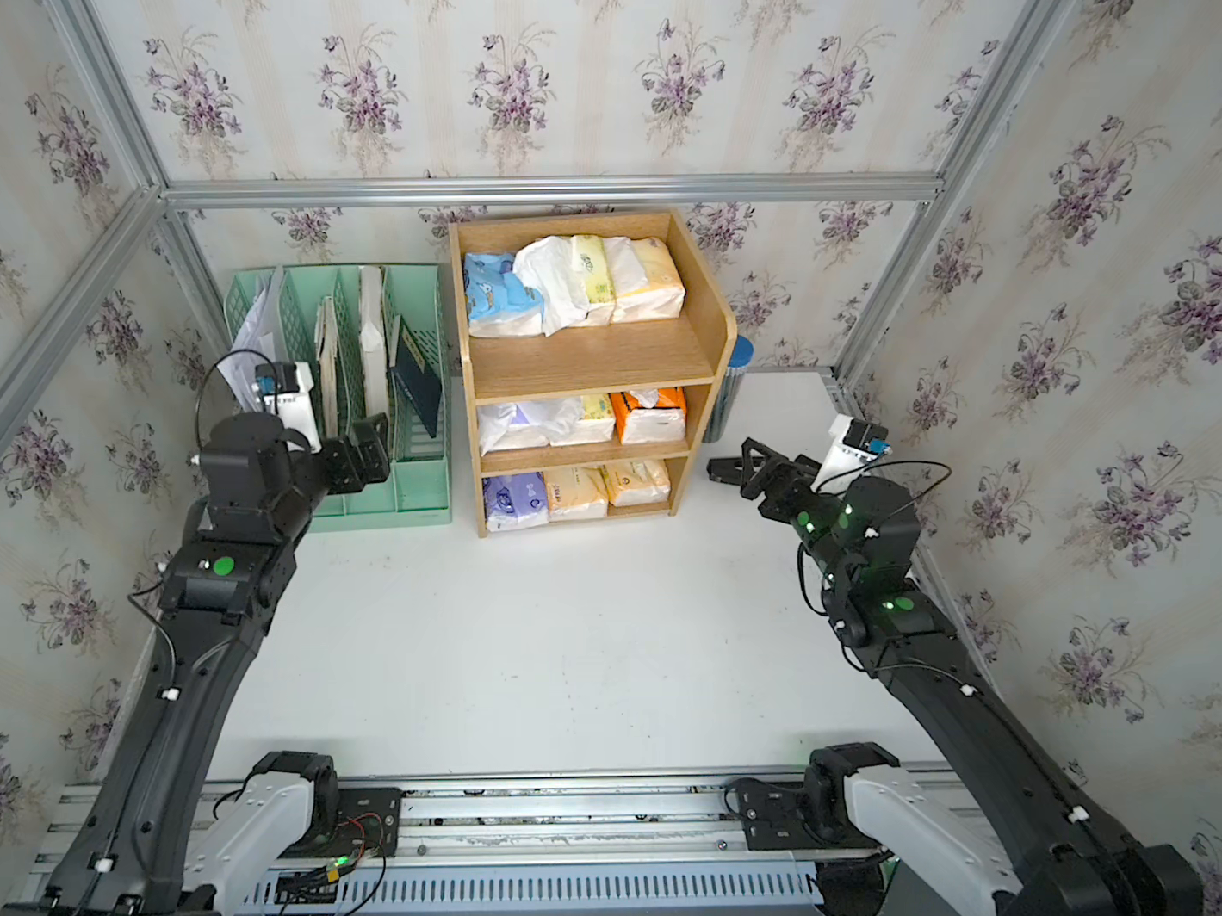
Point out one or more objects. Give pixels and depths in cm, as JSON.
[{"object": "blue tissue pack", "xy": [500, 305], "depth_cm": 79.2}, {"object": "white yellow tissue pack", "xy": [582, 418], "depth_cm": 86.5}, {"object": "yellow-green tissue pack", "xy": [573, 275], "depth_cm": 81.7}, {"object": "orange-yellow tissue pack", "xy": [647, 282], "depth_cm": 81.2}, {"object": "white purple tissue pack", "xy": [503, 425], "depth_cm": 84.7}, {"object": "dark blue booklet", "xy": [413, 370], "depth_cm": 110.3}]
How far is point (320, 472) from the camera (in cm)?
61.7
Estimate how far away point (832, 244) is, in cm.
107.0
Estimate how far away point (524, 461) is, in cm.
88.3
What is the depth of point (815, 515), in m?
0.675
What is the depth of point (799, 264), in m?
1.101
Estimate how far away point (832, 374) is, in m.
1.267
